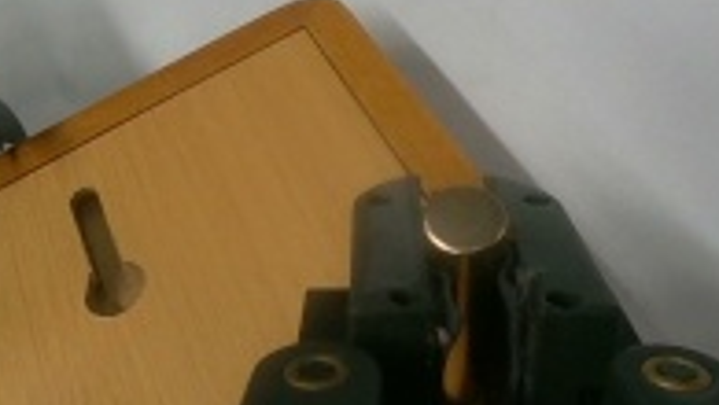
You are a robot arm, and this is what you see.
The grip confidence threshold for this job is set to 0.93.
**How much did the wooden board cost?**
The photo can't show what the board cost, so I can't tell.

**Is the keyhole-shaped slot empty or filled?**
The slot looks empty, with nothing sticking out of it.

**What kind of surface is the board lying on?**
A plain, pale grey or white surface.

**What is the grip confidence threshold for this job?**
0.93

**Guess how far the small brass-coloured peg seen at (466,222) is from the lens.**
0.087m.

